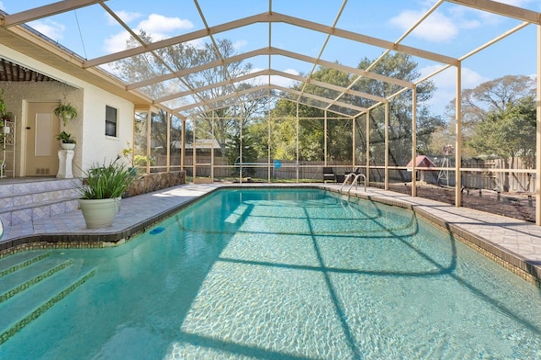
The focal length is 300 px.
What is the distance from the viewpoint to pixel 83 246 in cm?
377

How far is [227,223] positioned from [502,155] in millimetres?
4933

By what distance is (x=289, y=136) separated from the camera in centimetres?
1729

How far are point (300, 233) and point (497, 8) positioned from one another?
174 inches

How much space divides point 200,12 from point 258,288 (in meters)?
5.02

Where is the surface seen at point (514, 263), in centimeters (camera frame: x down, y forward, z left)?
(83, 297, -243)

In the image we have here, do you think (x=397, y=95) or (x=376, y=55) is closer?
(x=376, y=55)

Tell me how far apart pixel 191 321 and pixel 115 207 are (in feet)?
8.85

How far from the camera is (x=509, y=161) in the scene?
4901 millimetres

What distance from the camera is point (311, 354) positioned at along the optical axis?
6.04 feet

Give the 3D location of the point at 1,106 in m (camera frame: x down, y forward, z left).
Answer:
(-1.21, 4.89, 4.41)

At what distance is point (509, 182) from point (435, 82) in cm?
315

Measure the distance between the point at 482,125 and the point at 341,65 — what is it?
3.81 m

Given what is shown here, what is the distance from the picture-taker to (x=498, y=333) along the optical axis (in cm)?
206

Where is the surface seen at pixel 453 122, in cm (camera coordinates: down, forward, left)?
(-126, 654, -402)

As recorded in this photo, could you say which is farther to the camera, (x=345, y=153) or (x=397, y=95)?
(x=345, y=153)

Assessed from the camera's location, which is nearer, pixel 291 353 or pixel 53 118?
pixel 291 353

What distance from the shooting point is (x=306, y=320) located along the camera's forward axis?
222 cm

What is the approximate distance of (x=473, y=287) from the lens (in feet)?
9.11

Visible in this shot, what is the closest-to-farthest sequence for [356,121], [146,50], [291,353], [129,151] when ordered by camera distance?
[291,353]
[146,50]
[129,151]
[356,121]

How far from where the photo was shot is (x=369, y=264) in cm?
341

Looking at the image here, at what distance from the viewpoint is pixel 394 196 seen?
8155 mm

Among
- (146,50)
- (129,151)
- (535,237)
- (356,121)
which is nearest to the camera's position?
(535,237)
